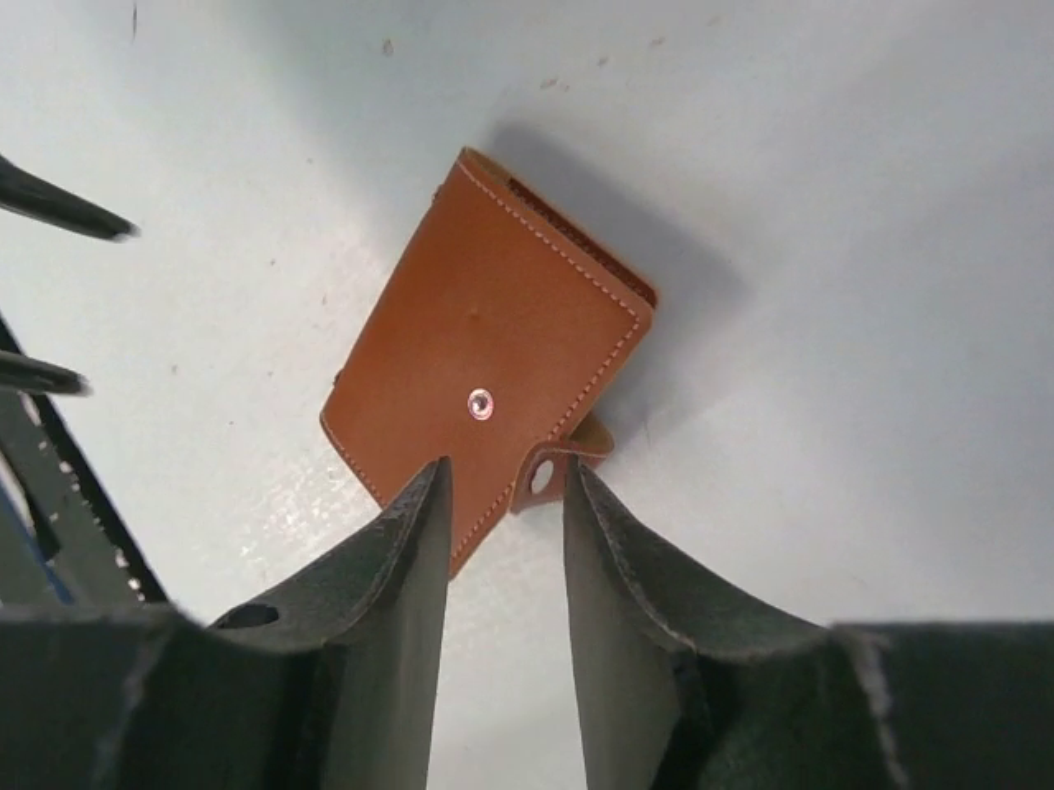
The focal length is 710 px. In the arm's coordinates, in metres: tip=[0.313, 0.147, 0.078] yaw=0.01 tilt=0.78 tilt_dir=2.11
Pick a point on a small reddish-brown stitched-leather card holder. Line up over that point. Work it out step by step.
Small reddish-brown stitched-leather card holder: at (509, 321)
Spot straight below the gripper: (578, 426)
Offset right in the image ≈ -0.023 m
Offset up in the image ≈ 0.026 m
Image right, in the arm's axes = (cos(yaw), sin(yaw)) = (cos(0.01), sin(0.01)) = (1.000, 0.010)
Image up, in the arm's axes = (-sin(yaw), cos(yaw)) = (-0.010, 1.000)
Move = offset right · image right + offset up · image up = -0.023 · (1.000, 0.010) + 0.026 · (-0.010, 1.000) = (-0.023, 0.026) m
Target = tip + move = (0.313, 0.147) + (-0.023, 0.026) = (0.290, 0.173) m
Distance to move = √((-0.023)² + 0.026²) = 0.035 m
Lined up before moving (within 0.02 m)? 0.035 ≥ 0.02, so no
